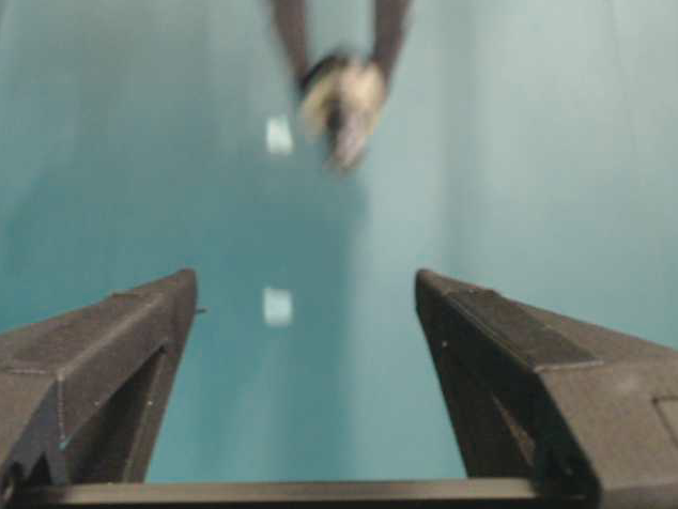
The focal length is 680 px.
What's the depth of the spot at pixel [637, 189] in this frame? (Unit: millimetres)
The camera is 347 mm from the spot at pixel [637, 189].
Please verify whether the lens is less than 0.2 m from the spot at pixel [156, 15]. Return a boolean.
False
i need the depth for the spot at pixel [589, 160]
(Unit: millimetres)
I'd estimate 350 mm.
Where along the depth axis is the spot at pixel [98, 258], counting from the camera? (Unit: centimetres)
I'd say 31.0 cm.
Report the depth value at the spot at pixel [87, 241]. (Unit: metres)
The spot at pixel [87, 241] sits about 0.312 m away.
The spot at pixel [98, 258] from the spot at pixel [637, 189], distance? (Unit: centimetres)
Estimated: 26.7 cm.
